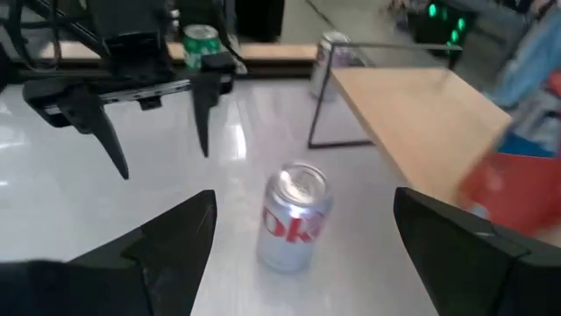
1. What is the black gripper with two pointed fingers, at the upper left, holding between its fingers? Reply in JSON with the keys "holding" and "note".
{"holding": null, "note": "The gripper is not holding anything; there is nothing between its pointed fingers."}
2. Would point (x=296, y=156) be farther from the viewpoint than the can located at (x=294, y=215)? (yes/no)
yes
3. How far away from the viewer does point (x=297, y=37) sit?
119.8 inches
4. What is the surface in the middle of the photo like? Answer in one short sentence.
It is a smooth, shiny, pale grey or white surface.
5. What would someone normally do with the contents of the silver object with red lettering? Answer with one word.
Drink
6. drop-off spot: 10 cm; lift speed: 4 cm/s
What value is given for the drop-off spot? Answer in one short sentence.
The drop-off spot is given as 10 cm.
